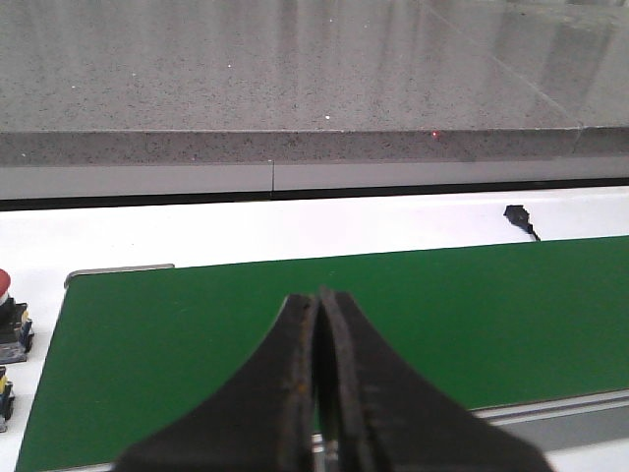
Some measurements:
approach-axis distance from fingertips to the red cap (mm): 226
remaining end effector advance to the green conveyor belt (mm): 219
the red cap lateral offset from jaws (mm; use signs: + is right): -224
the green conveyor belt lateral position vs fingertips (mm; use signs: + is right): 151
